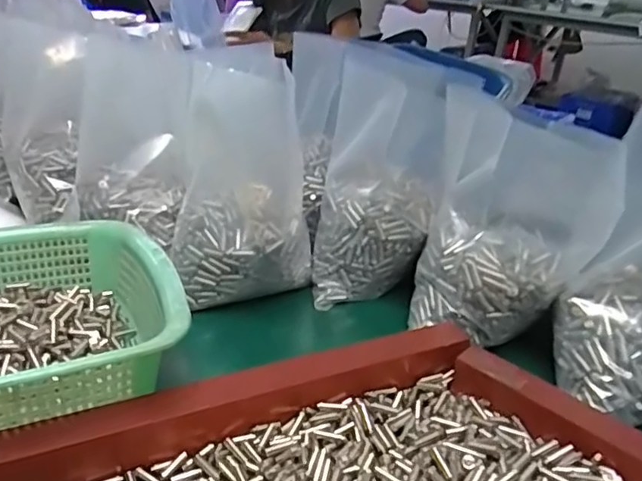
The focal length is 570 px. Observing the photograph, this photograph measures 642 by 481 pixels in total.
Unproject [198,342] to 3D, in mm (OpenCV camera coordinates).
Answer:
(-111, 92, 510)

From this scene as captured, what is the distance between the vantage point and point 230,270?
49.5cm

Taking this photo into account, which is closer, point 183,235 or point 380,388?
point 380,388

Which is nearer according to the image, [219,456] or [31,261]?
[219,456]

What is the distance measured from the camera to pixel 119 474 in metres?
0.344

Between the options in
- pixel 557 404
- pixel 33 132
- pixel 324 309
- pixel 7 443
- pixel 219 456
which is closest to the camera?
pixel 7 443

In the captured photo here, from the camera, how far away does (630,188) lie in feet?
1.392

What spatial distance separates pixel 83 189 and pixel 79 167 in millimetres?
103

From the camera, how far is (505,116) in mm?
414

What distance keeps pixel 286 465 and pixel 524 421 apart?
0.554 feet

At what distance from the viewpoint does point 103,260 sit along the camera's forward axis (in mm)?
503

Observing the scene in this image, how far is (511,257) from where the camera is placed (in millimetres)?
469

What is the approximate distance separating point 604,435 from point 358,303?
0.240 m

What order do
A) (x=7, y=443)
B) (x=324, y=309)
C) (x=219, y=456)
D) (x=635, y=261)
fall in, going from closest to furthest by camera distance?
(x=7, y=443) < (x=219, y=456) < (x=635, y=261) < (x=324, y=309)

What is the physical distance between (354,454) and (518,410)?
12.3 cm

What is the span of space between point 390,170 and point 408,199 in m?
0.040

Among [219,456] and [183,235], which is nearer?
[219,456]

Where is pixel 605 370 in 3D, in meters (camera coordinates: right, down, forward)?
(0.200, 0.091, 0.414)

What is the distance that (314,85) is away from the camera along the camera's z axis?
0.592 meters

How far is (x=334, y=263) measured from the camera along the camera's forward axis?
0.544 meters

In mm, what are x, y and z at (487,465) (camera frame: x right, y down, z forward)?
(104, 140, 365)

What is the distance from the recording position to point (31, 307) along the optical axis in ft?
1.461

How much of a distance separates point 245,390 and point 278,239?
0.157 metres
